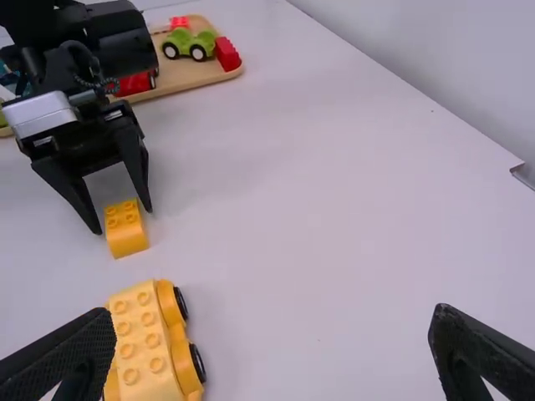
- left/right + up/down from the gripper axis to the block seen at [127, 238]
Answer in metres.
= left: 0.127 and down: 0.082
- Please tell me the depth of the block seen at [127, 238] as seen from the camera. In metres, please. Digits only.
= 0.291
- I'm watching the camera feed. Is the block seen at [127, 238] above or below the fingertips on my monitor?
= above
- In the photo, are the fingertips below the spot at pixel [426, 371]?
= no
